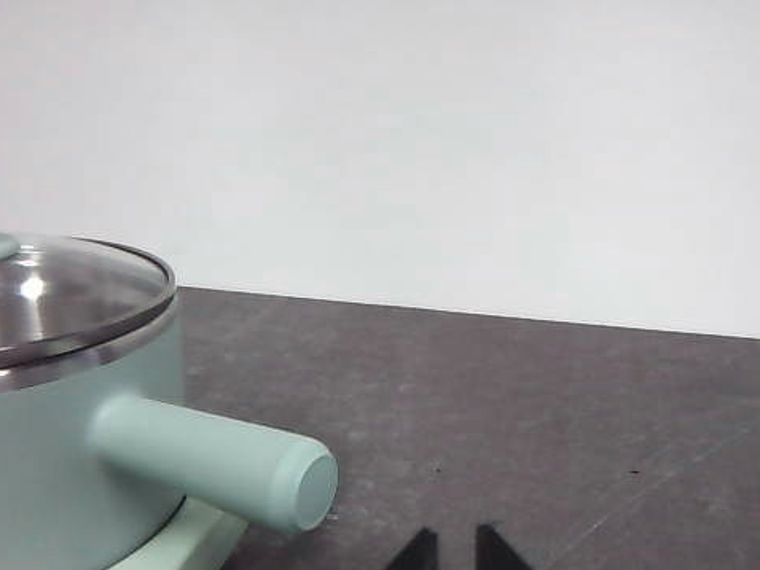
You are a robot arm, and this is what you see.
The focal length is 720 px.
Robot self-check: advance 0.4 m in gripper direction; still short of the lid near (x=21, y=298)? no
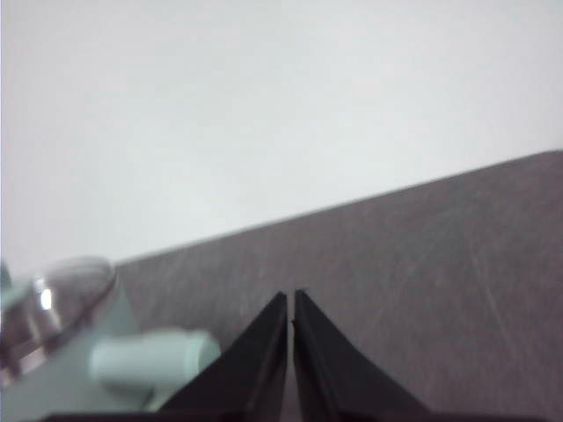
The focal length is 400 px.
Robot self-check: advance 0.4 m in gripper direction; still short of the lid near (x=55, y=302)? no
